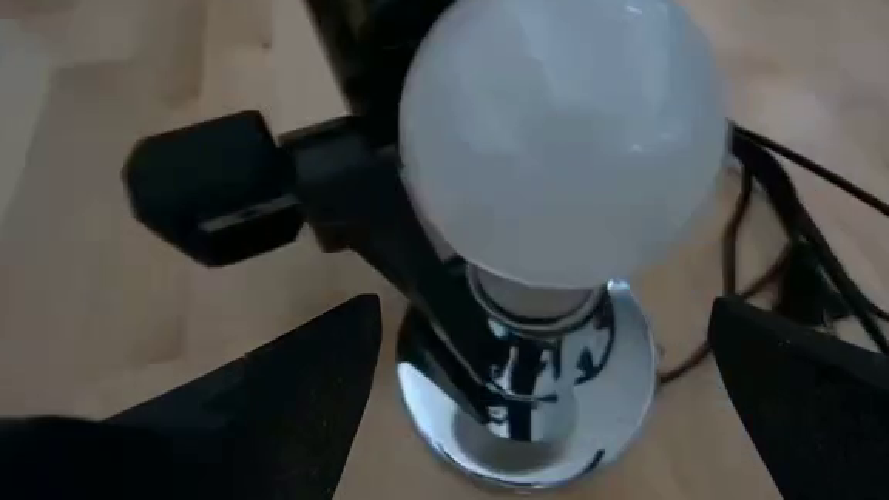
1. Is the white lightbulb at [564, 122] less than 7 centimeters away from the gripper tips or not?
yes
